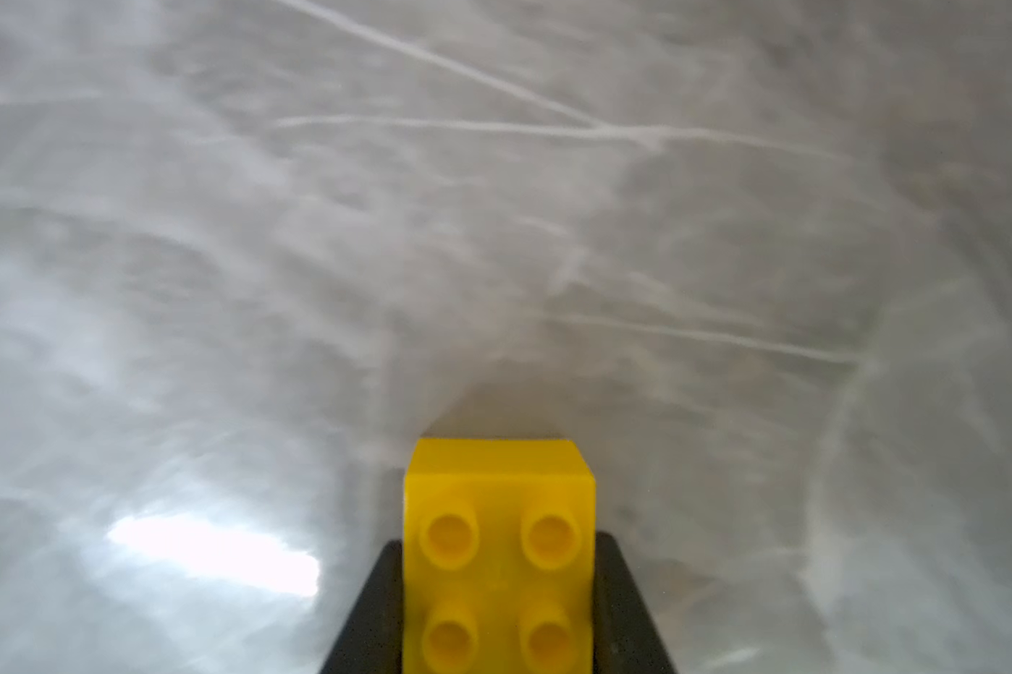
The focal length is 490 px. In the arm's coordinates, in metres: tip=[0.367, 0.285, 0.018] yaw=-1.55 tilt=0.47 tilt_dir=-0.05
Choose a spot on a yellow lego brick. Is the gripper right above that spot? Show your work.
Yellow lego brick: pixel (497, 487)
Going straight down, the gripper lands at: (472, 571)
Gap right in the picture: about 0.003 m
Gap up in the picture: about 0.021 m
Picture right, in the arm's axes = (cos(yaw), sin(yaw)) = (cos(-1.55), sin(-1.55)) = (0.021, -1.000)
Picture up, in the arm's axes = (-sin(yaw), cos(yaw)) = (1.000, 0.021)
Move = gap right * picture right + gap up * picture up = 0.003 * (0.021, -1.000) + 0.021 * (1.000, 0.021) = (0.021, -0.003) m
New position = tip + move = (0.367, 0.285) + (0.021, -0.003) = (0.388, 0.282) m
Length of the move = sqrt(0.021^2 + (-0.003)^2) = 0.021 m
Lined up (within 0.02 m)? 0.021 >= 0.02, so no
